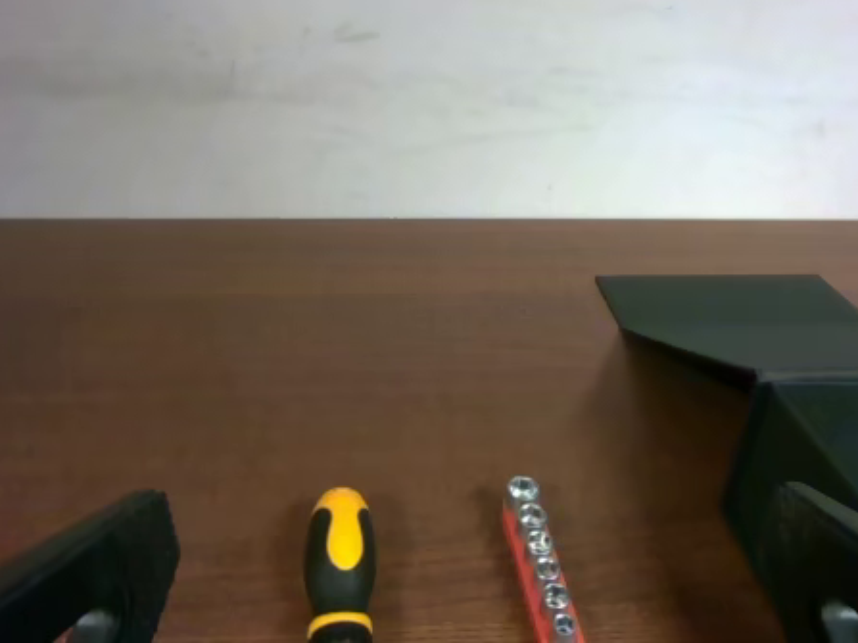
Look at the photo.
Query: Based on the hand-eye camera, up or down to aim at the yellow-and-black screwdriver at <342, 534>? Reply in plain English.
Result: Down.
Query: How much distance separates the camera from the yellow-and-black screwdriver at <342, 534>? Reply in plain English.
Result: Approximately 26.4 centimeters.
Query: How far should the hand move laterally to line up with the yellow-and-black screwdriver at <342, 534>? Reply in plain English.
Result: Approximately 5.6 centimeters to the left.
